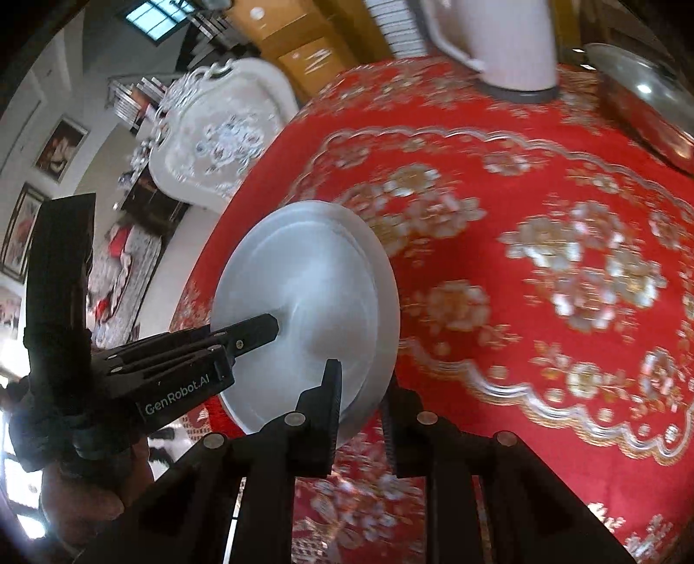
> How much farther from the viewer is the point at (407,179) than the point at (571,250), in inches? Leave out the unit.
4.0
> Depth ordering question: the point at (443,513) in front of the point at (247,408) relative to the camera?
Yes
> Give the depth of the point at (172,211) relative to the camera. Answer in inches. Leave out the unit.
101.8
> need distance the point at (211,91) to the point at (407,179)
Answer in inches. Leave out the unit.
26.8
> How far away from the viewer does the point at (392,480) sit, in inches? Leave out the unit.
7.0
